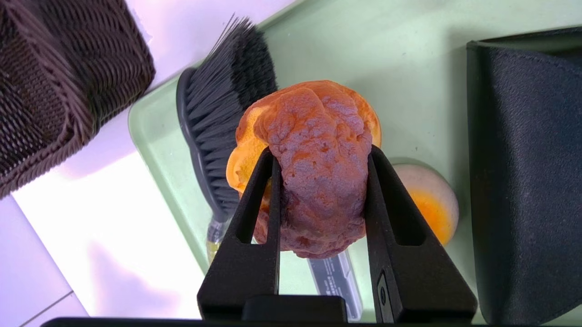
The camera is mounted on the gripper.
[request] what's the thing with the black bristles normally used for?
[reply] sweeping up dust and crumbs
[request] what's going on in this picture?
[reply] a black gripper is holding a lumpy pinkish-brown puff over a pale green tray, with a brush, an egg-like object and a black case around it and a dark woven basket off to the side.
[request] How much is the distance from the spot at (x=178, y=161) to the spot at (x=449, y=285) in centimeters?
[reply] about 29.7 cm
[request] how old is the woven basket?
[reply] can't tell the basket's age from a photo.
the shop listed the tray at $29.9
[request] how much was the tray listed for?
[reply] $29.9
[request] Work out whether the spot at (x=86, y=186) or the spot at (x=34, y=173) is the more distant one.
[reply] the spot at (x=86, y=186)
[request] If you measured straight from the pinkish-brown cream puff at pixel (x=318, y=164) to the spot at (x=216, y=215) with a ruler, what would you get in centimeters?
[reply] about 19.2 cm
